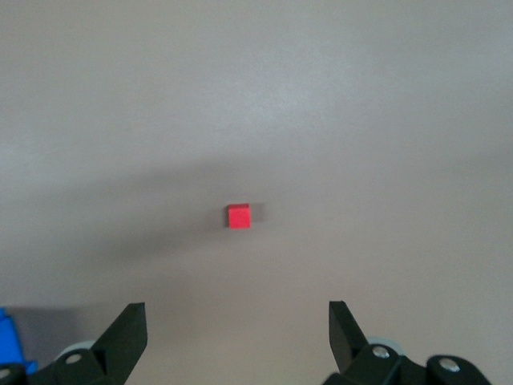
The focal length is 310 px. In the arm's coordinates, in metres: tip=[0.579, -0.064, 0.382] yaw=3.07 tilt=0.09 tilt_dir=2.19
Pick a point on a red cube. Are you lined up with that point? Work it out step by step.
Red cube: pixel (239, 212)
Where the gripper would land: (237, 187)
Gap right in the image ~ 0.003 m
Gap up in the image ~ -0.040 m
Image right, in the arm's axes = (cos(yaw), sin(yaw)) = (cos(3.07), sin(3.07)) = (-0.997, 0.072)
Image up, in the arm's axes = (-sin(yaw), cos(yaw)) = (-0.072, -0.997)
Move = gap right * image right + gap up * image up = 0.003 * (-0.997, 0.072) + (-0.040) * (-0.072, -0.997) = (0.000, 0.040) m
Target = tip + move = (0.579, -0.064) + (0.000, 0.040) = (0.579, -0.024) m
Distance to move = sqrt(0.000**2 + 0.040**2) = 0.040 m
Lined up (within 0.02 m)? 0.040 >= 0.02, so no
